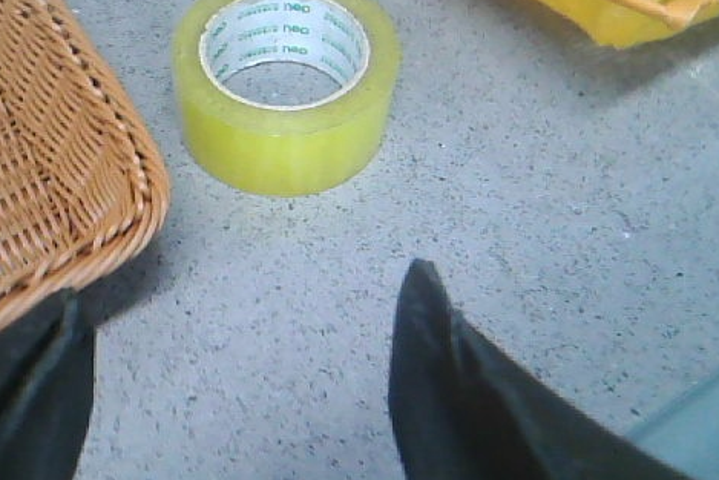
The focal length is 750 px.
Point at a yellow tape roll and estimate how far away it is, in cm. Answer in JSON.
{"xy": [284, 17], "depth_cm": 39.5}
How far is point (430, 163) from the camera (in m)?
0.376
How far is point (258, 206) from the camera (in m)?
0.363
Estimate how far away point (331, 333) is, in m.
0.323
